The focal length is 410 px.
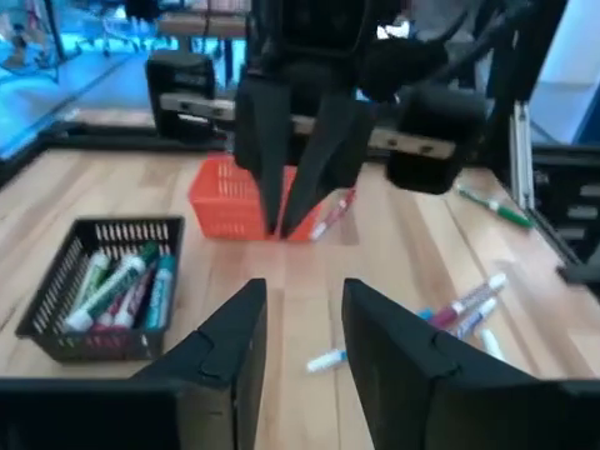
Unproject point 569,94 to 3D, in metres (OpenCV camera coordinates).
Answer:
(2.239, -1.089, 3.530)

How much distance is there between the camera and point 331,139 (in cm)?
20.2

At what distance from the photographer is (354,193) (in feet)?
1.881

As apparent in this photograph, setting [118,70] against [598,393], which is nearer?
[598,393]

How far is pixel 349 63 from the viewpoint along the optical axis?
22.1 cm

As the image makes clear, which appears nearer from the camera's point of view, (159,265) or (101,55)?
(159,265)

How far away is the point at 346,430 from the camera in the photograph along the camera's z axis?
29.6 cm

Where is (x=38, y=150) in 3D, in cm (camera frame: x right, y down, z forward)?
(-42.4, -12.1, 62.3)

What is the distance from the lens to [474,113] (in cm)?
21.1

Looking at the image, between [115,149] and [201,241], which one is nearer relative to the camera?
[201,241]

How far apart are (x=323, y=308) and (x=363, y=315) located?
0.311 meters

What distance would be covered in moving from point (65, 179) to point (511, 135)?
65.3cm

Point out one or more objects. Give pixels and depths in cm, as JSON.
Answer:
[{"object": "blue-capped marker", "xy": [324, 363], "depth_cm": 33.5}]

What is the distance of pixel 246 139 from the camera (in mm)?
222

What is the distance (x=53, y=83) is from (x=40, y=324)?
14.219 feet

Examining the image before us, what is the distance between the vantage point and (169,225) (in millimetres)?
412

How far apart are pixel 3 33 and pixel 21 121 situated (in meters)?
1.438

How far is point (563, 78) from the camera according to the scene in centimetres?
345.1
